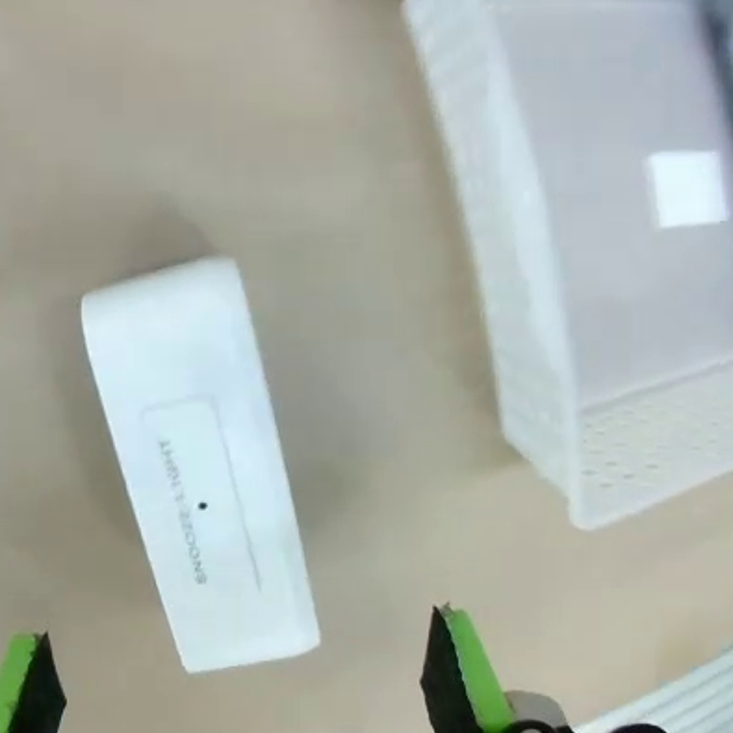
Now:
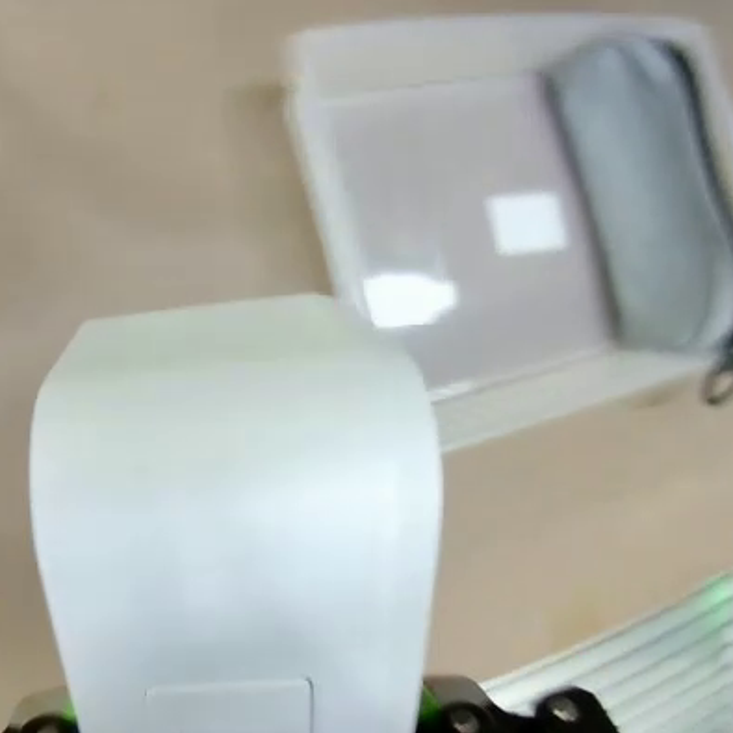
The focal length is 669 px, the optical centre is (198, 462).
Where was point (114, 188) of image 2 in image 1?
[166, 99]
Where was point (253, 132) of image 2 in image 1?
[364, 32]
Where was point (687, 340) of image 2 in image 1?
out of view
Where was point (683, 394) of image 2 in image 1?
out of view
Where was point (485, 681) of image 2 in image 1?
[579, 719]
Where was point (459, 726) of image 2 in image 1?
on the gripper
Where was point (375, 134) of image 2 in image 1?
[523, 51]
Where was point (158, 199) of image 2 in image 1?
[231, 117]
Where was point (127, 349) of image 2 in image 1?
moved
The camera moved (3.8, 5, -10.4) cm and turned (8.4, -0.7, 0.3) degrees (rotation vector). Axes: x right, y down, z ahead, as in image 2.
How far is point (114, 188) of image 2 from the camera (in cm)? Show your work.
In image 1: (166, 99)
Lens distortion: too large to triangulate
Depth ≈ 35.3 cm
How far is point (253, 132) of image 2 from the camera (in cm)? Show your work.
In image 1: (364, 32)
Lens distortion: too large to triangulate
Depth ≈ 35.1 cm
